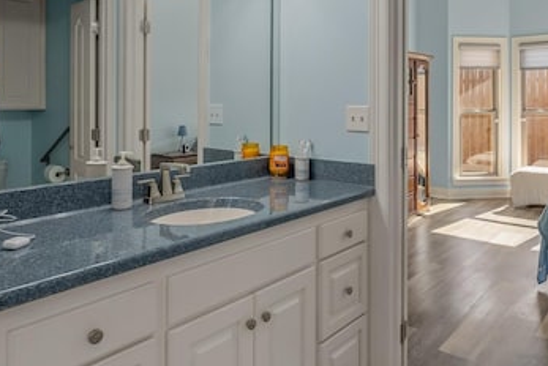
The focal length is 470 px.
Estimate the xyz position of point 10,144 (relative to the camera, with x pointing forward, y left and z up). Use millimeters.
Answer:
(1523, 845, 131)

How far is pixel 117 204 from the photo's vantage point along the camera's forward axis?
1657 millimetres

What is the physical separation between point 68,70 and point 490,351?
2.31 m

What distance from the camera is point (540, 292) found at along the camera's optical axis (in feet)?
10.2

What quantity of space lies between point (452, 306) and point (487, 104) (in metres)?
4.00

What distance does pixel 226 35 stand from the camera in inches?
86.0

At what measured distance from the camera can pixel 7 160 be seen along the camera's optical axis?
1512 millimetres

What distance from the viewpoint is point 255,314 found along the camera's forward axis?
4.96 feet

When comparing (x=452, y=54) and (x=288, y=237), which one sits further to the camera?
(x=452, y=54)

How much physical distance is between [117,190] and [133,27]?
663 millimetres

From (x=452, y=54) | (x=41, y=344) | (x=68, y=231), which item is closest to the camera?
(x=41, y=344)

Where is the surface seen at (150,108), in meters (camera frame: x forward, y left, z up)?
(1.95, 0.51, 0.32)

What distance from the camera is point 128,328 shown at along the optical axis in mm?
1173

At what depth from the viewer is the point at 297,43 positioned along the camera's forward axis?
7.21ft

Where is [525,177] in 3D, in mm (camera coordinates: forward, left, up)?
(5467, -2953, 82)

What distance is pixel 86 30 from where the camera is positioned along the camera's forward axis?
1.66m

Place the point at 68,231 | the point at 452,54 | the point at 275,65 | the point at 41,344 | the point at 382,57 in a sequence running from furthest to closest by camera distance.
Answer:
the point at 452,54 → the point at 275,65 → the point at 382,57 → the point at 68,231 → the point at 41,344

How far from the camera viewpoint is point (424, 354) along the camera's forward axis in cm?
241

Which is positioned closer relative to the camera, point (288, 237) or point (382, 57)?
point (288, 237)

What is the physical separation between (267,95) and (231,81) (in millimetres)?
201

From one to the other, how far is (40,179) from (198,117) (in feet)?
2.47

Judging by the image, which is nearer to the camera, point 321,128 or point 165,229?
point 165,229

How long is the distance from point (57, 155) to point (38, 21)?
456mm
